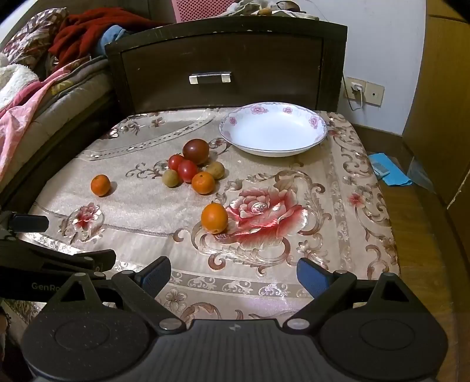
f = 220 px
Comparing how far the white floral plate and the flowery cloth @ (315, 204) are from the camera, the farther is the white floral plate.
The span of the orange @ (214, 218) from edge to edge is 3 centimeters.
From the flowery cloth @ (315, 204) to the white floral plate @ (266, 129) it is 19 centimeters.
